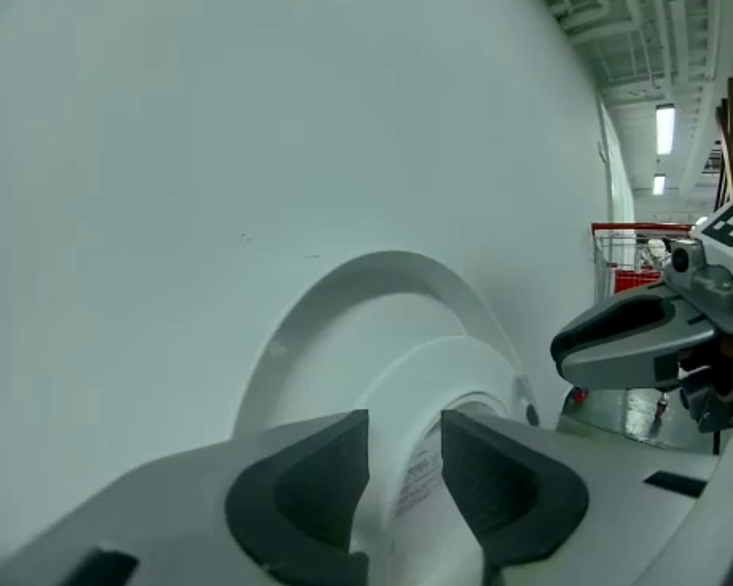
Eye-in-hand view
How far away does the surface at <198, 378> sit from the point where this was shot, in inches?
Roughly 6.8 in from the viewpoint.
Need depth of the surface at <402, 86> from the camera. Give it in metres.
Estimated at 0.272 m.
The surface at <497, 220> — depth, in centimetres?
Approximately 38.5 cm.
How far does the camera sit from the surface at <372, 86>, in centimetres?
Looks like 25.2 cm.
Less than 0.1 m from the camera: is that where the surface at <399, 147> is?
no
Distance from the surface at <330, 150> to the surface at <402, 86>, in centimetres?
My estimate is 16.3 cm.
